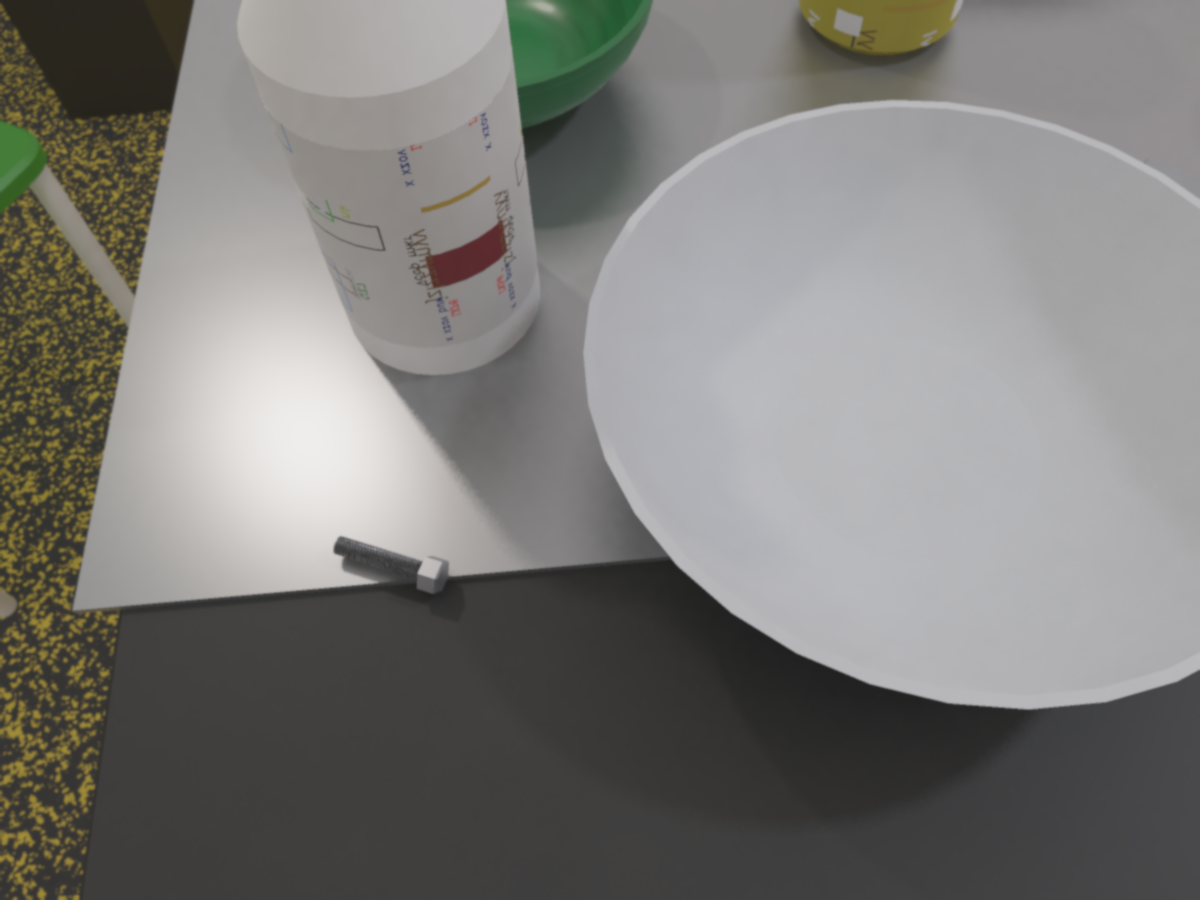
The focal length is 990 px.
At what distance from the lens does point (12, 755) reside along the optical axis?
120.2cm

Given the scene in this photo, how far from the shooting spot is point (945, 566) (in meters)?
0.283

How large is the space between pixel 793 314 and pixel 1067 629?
128 mm

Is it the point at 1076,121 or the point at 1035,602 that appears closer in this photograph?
the point at 1035,602

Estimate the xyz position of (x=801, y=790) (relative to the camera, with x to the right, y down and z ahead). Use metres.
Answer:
(0.053, 0.089, 0.259)

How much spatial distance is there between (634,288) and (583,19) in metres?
0.172

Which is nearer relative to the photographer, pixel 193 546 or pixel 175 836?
pixel 175 836

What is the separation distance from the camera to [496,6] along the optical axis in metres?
0.244

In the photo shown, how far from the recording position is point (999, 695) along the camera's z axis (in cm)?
21.6

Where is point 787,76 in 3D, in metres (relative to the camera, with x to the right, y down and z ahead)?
(0.075, -0.150, 0.399)

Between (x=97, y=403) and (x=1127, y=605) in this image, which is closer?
(x=1127, y=605)

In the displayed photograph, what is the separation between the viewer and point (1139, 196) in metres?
0.299

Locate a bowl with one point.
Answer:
[919,398]

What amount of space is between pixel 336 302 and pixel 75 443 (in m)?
1.273

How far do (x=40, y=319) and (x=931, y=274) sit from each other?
5.167ft

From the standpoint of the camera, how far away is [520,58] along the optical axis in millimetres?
403

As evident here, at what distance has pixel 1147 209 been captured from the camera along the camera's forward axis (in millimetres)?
298

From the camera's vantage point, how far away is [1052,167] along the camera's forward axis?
31.0cm
